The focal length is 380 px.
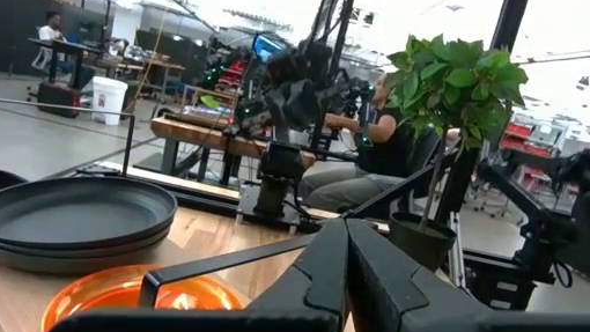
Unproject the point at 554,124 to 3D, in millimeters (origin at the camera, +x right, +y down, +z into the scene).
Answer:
(3148, -505, 4340)

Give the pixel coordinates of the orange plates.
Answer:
(127, 299)

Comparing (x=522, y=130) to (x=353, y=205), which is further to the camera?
(x=522, y=130)

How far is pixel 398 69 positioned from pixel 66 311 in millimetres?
544

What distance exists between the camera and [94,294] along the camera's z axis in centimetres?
34.2

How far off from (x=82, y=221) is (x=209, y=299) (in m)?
0.191

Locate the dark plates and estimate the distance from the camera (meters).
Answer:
(69, 220), 0.446 meters

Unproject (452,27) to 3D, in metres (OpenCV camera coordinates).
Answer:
(1.852, -1.624, 4.285)

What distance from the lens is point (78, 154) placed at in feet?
11.956

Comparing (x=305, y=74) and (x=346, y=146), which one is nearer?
(x=305, y=74)

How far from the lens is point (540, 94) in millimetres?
4374

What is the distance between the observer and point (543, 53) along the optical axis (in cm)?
436.6

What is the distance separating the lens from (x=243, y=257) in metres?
0.201

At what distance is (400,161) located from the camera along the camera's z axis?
217.5cm

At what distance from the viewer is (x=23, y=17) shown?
4.677 m

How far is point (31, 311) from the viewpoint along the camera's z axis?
0.314 m

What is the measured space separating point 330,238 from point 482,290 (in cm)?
82.9

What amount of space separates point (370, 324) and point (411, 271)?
15 mm

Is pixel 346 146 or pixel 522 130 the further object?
pixel 522 130
